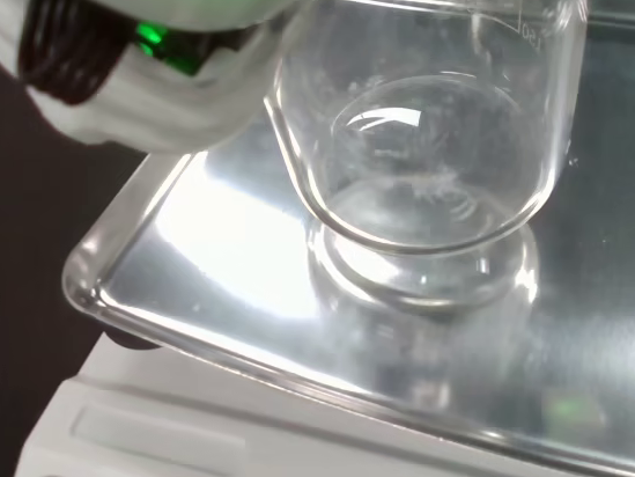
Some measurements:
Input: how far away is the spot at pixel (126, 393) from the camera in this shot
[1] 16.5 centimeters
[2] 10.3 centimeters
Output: 1
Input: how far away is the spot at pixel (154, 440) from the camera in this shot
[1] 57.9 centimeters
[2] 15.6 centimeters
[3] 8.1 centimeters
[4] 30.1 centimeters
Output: 2
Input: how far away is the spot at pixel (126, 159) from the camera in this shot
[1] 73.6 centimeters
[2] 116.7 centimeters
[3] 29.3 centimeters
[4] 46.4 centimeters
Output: 3
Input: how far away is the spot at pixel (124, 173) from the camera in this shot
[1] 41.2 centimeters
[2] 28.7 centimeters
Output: 2
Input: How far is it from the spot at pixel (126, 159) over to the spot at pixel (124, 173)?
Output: 0.9 centimeters
